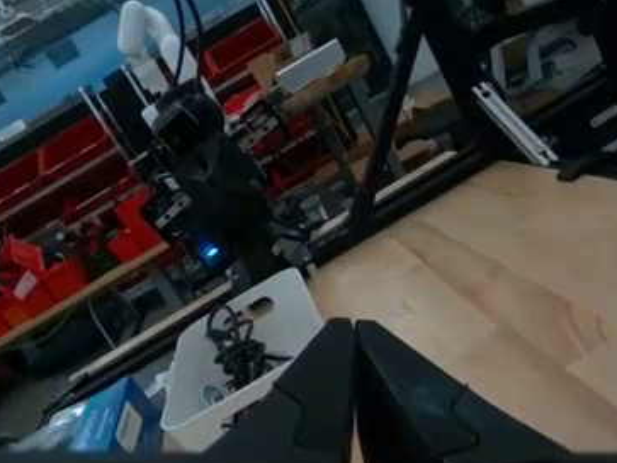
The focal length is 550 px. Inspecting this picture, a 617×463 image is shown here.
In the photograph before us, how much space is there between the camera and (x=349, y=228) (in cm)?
76.7

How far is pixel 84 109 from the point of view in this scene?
4.774m

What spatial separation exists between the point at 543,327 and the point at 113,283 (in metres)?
2.031

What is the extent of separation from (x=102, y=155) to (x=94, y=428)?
420.7 centimetres

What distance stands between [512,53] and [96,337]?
2611mm

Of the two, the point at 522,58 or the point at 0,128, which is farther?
the point at 0,128

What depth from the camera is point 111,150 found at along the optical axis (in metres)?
4.387

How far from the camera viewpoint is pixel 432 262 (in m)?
0.596

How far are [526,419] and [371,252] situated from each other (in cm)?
39.9

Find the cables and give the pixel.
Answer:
(235, 348)

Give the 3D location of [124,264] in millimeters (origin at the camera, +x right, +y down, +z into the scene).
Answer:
(-728, 133, 2185)

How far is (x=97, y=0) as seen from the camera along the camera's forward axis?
15.396 ft

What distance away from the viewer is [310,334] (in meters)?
0.572

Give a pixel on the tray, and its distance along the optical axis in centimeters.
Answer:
[259, 307], 57.1 centimeters

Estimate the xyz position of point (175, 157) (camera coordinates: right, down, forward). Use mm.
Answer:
(-146, -81, 610)

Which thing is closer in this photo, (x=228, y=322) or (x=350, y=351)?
(x=350, y=351)

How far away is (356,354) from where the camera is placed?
88mm

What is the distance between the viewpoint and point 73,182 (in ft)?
14.498

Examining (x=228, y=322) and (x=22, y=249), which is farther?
(x=22, y=249)
